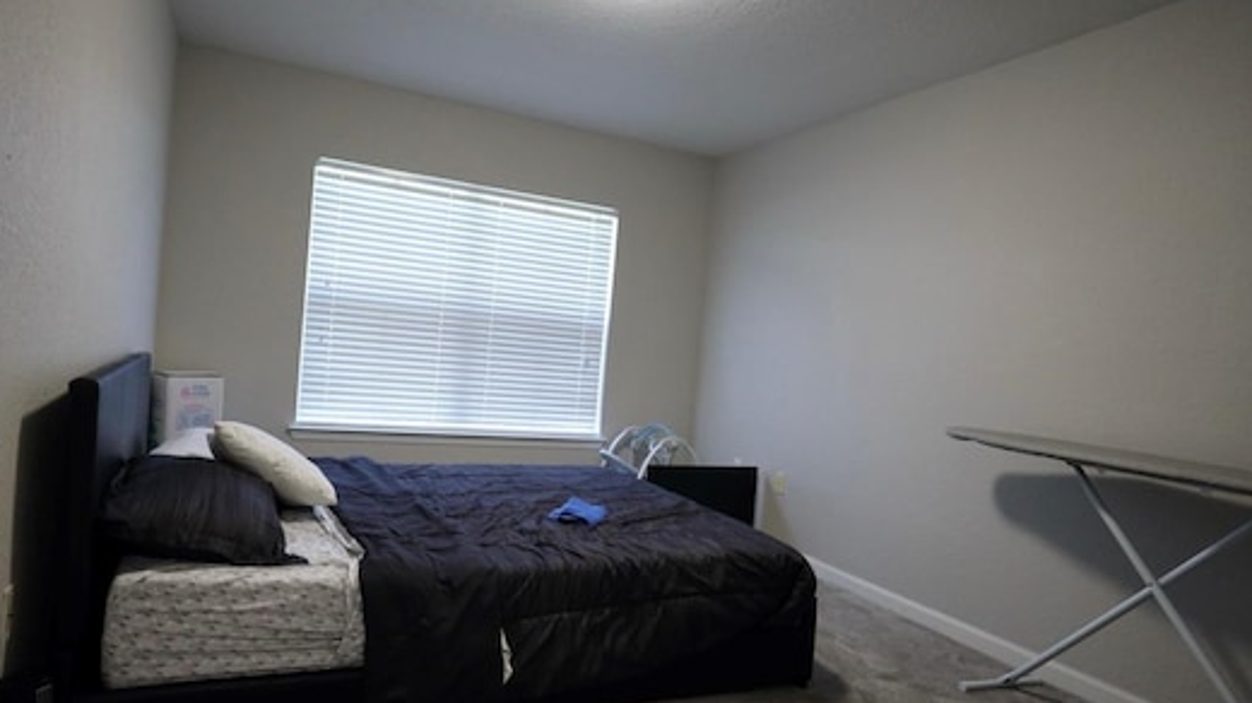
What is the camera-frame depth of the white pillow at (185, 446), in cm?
263.3
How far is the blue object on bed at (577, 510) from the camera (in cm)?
282.4
